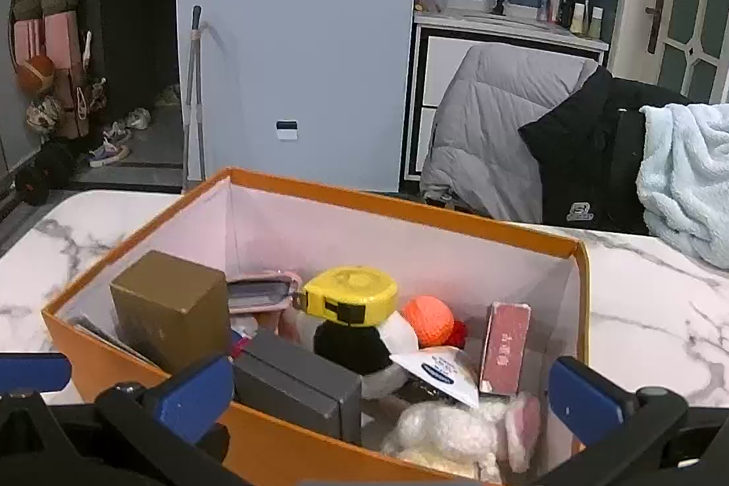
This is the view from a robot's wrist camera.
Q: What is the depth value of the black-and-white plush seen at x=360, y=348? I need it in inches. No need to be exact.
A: 11 in from the camera.
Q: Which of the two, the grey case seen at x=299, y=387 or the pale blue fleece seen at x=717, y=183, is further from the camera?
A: I'd go with the pale blue fleece.
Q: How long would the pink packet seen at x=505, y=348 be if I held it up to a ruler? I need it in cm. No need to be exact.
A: 6 cm or so.
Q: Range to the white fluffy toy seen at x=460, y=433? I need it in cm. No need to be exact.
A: Looks like 24 cm.
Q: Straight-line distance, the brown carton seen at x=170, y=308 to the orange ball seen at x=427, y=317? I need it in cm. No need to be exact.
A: Approximately 19 cm.
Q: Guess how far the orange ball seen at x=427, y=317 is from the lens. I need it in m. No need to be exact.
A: About 0.37 m.
